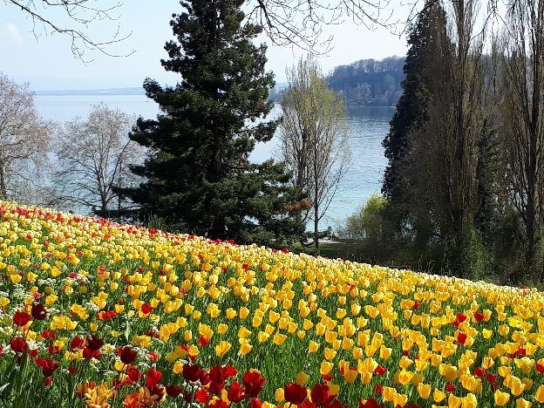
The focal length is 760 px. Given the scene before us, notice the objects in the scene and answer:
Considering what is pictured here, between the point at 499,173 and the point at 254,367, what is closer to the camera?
the point at 254,367

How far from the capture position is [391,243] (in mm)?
27929

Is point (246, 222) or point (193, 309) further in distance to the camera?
point (246, 222)

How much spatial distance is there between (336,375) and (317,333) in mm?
795

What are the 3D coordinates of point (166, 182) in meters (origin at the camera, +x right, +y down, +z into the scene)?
(-3.21, -0.64, 22.89)

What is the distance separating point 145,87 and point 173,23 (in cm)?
210

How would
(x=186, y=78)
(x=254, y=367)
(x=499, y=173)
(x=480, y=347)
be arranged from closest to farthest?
1. (x=254, y=367)
2. (x=480, y=347)
3. (x=186, y=78)
4. (x=499, y=173)

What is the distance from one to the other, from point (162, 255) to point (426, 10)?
306 cm

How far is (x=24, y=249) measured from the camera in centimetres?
660

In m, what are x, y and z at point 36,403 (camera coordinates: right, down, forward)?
(-0.86, 0.72, 2.70)

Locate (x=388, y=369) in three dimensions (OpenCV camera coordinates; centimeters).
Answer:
(67, 96, 444)

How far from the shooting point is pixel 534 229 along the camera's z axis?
21476mm

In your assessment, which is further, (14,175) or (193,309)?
(14,175)

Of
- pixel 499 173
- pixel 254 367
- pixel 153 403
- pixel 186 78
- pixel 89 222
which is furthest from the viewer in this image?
pixel 499 173

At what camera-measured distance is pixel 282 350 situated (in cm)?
448

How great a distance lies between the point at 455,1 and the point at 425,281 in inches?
592

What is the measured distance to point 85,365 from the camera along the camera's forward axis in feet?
10.9

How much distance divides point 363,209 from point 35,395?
37.6 metres

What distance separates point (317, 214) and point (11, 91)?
51.1 ft

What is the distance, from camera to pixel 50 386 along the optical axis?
2.92 m

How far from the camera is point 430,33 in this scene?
22190 millimetres

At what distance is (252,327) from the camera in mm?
4929

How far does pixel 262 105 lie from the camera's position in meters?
23.2
